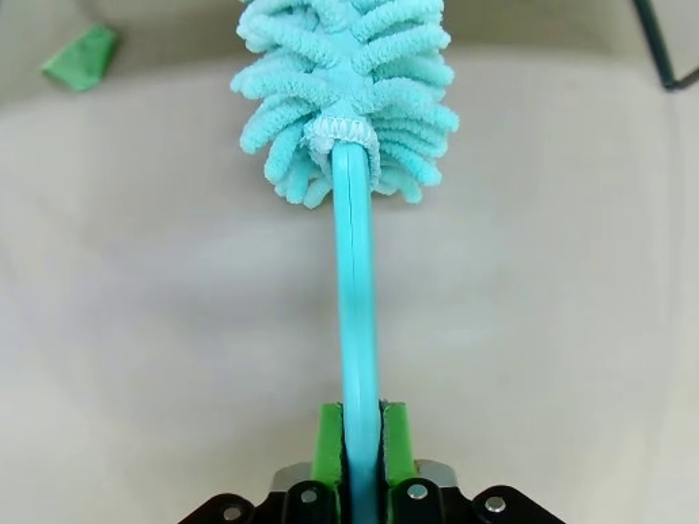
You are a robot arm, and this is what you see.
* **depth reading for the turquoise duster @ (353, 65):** 132 millimeters.
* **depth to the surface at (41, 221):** 207 millimeters.
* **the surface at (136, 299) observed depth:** 206 millimeters.
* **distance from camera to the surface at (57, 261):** 206 millimeters.
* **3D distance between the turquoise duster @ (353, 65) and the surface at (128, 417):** 175 millimeters.
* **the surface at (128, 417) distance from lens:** 201 millimeters.
